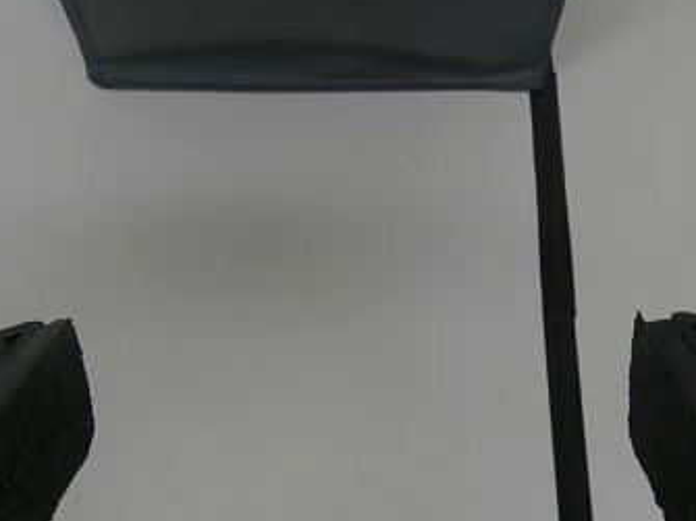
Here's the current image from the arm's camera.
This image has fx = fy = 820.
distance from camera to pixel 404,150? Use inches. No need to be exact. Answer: 20 in
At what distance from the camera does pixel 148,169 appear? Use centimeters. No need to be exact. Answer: 52 cm
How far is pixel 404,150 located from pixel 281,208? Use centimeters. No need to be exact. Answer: 9 cm
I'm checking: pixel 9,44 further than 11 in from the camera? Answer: yes
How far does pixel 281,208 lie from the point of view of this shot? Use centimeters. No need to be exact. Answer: 50 cm
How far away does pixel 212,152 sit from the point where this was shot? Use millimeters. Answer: 520 mm
